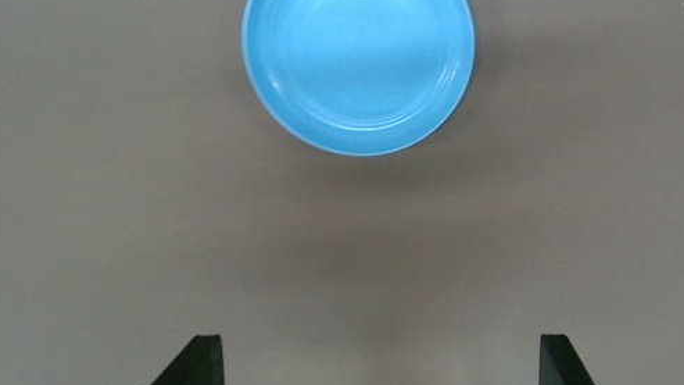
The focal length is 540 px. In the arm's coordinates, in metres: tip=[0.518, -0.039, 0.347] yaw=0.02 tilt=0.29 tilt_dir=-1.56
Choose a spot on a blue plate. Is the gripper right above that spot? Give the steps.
Blue plate: pixel (358, 25)
Spot straight below the gripper: (404, 69)
Offset right in the image ≈ -0.039 m
Offset up in the image ≈ 0.040 m
Image right, in the arm's axes = (cos(yaw), sin(yaw)) = (cos(0.02), sin(0.02)) = (1.000, 0.020)
Image up, in the arm's axes = (-sin(yaw), cos(yaw)) = (-0.020, 1.000)
Move = offset right * image right + offset up * image up = -0.039 * (1.000, 0.020) + 0.040 * (-0.020, 1.000) = (-0.040, 0.039) m
Goal = tip + move = (0.518, -0.039) + (-0.040, 0.039) = (0.478, 0.000) m
Distance to move = sqrt((-0.040)^2 + 0.039^2) = 0.056 m
Lined up (within 0.02 m)? 0.056 >= 0.02, so no
